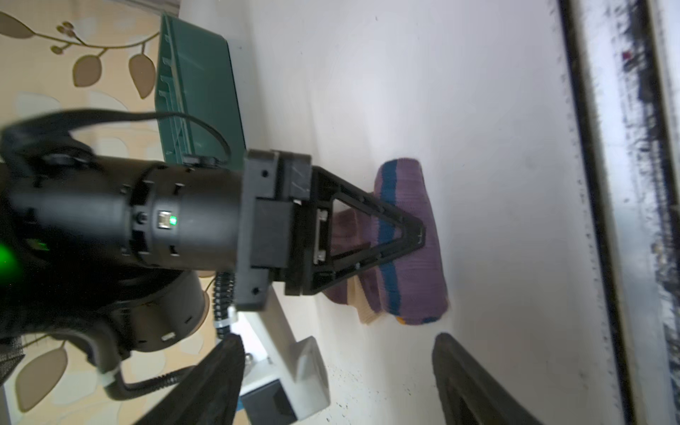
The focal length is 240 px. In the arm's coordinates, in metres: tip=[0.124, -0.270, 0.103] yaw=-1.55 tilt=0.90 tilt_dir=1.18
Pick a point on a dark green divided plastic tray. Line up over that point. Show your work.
Dark green divided plastic tray: at (194, 83)
Spot straight below the gripper: (434, 288)
Error right in the picture ≈ -0.351 m
Error up in the picture ≈ 0.188 m
Picture right, in the arm's axes = (cos(yaw), sin(yaw)) = (cos(-1.55), sin(-1.55)) = (0.021, -1.000)
Picture up, in the arm's axes = (-sin(yaw), cos(yaw)) = (1.000, 0.021)
Move = error right × picture right + error up × picture up = -0.351 × (0.021, -1.000) + 0.188 × (1.000, 0.021) = (0.181, 0.355) m
New position = tip + move = (0.124, -0.270) + (0.181, 0.355) = (0.305, 0.085) m
Length of the move = √(0.181² + 0.355²) = 0.398 m
Lined up to begin with (within 0.02 m)? 0.398 ≥ 0.02, so no
